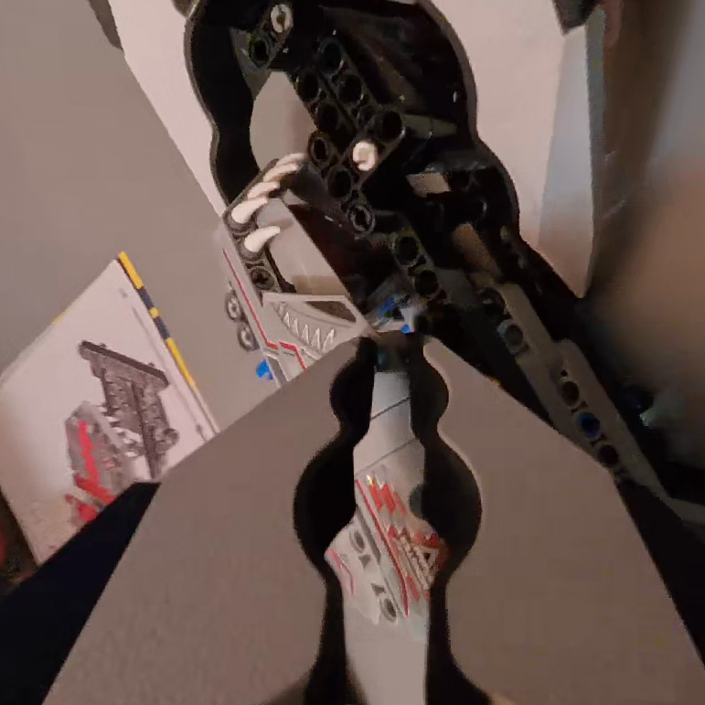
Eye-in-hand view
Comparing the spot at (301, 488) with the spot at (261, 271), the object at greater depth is the spot at (261, 271).
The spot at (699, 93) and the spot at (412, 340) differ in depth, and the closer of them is the spot at (412, 340).
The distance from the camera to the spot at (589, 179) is 15 cm.
